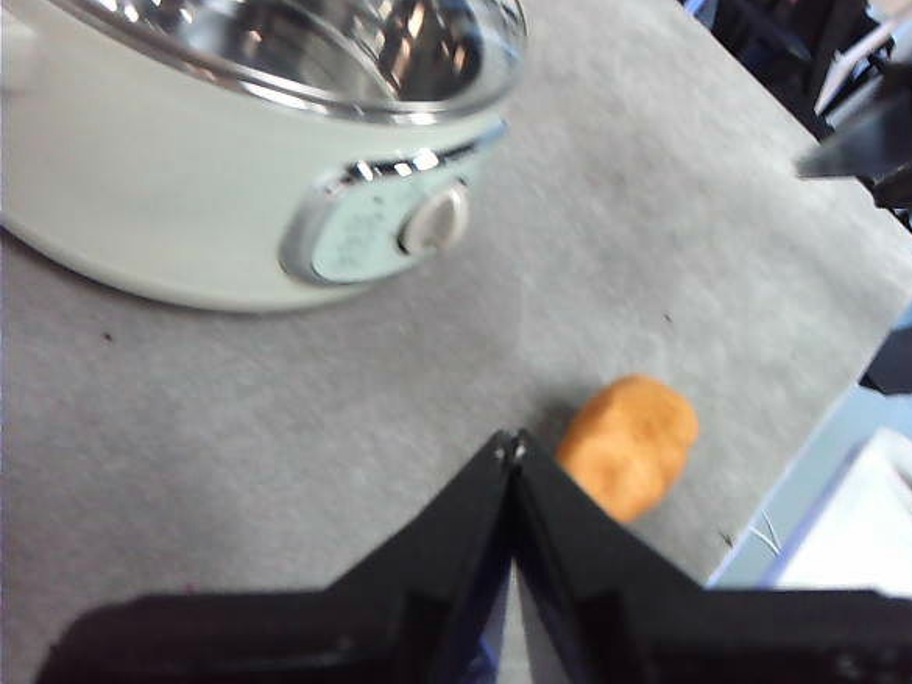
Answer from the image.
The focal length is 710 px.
### If you stood in front of the camera facing into its lens, which hand would be on the side of the potato: left or right?
left

### If every pixel's x were replaced by width minus x, which side would the potato land on, right or left?
left

